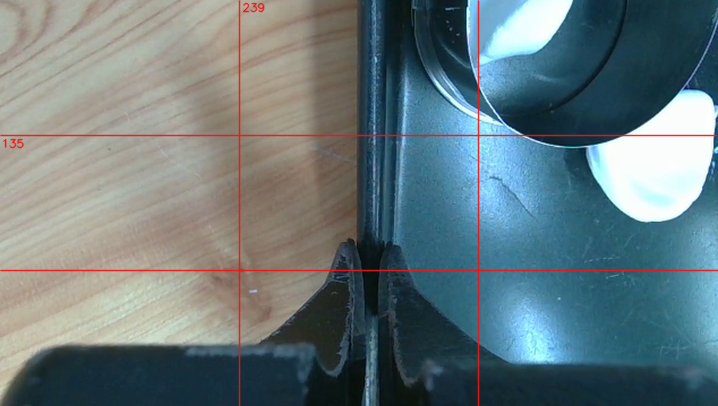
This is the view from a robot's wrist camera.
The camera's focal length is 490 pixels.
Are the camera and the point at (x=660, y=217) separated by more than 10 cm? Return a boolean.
True

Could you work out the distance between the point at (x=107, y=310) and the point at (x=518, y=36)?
14.9 cm.

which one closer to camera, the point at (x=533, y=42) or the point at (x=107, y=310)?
The point at (x=533, y=42).

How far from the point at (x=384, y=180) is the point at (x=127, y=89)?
7.6 cm.

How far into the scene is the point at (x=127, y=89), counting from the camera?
13.6 cm.

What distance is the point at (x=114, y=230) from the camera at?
15.0 cm.

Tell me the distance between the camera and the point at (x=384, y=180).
14.7 cm.

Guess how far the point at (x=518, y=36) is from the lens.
13.0 cm.

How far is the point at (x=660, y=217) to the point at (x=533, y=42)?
7.8 cm.

